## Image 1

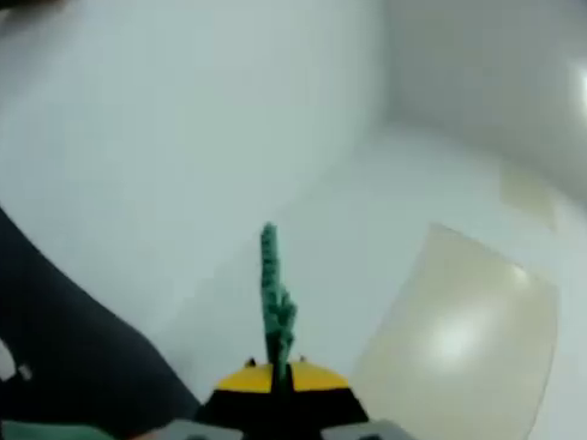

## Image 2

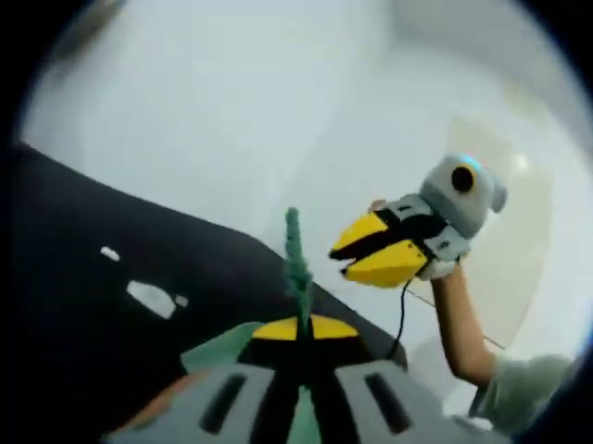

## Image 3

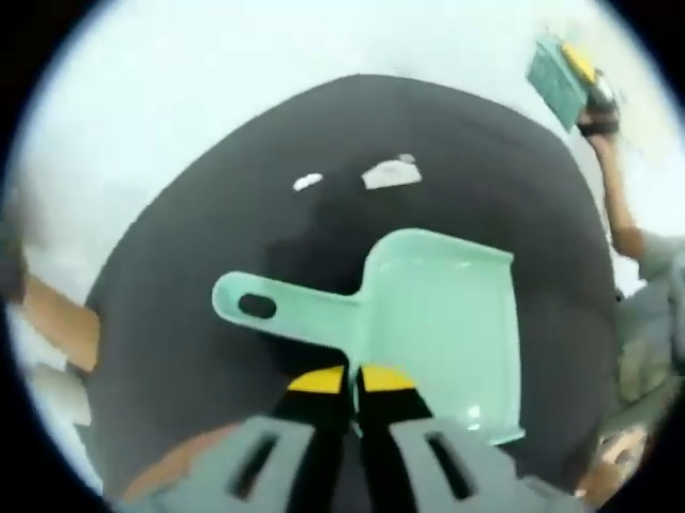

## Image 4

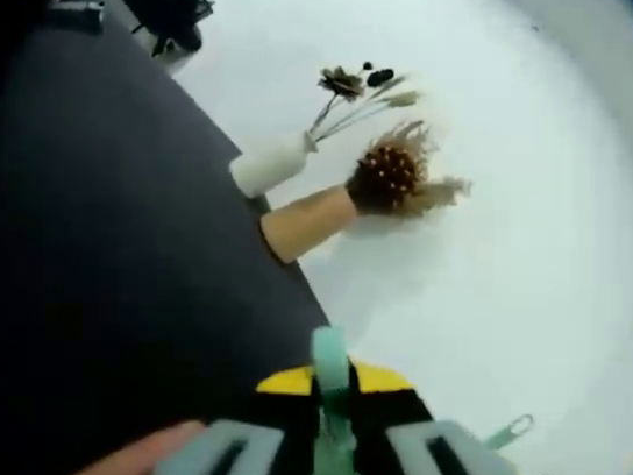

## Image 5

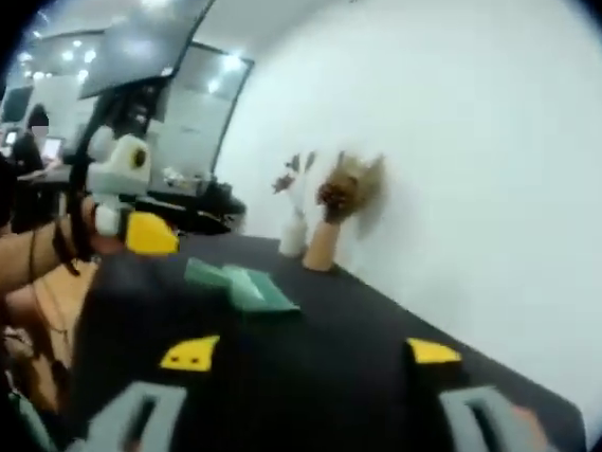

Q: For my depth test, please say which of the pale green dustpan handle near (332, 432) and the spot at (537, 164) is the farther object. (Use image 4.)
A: The spot at (537, 164).
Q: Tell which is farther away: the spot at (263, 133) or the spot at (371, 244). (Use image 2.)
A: The spot at (263, 133).
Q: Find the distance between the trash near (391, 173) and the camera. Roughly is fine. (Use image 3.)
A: 0.22 metres.
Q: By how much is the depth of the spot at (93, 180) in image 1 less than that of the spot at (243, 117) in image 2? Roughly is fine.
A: 0.10 metres.
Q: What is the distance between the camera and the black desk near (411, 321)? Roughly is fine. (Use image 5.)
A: 0.44 metres.
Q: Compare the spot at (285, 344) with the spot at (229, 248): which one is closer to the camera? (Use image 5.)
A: The spot at (285, 344).
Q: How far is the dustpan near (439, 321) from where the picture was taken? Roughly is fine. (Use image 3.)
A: 0.13 metres.
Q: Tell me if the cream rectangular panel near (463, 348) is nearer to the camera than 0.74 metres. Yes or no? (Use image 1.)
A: Yes.
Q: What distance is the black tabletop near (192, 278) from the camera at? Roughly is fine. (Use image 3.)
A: 0.17 metres.
